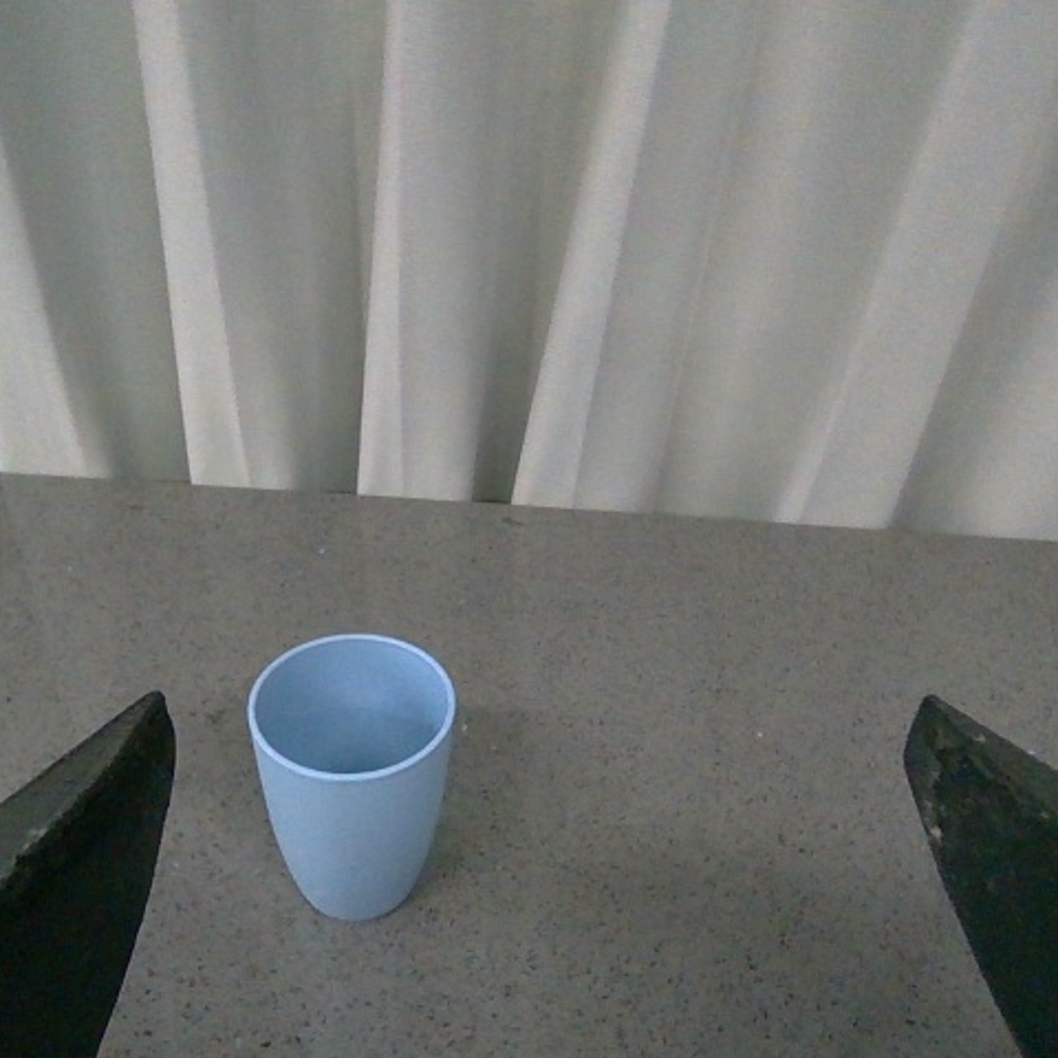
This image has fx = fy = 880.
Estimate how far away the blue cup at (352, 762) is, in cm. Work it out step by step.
True size ≈ 11.7 cm
Edges: (352, 635), (352, 918)
Apparent size = 918 − 635 = 283 px
Distance from the camera = focal length × true size ÷ apparent size = 880 × 11.7 ÷ 283 = 36.4 cm
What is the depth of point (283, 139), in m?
0.548
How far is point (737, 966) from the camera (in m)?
0.361
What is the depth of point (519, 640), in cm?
53.7
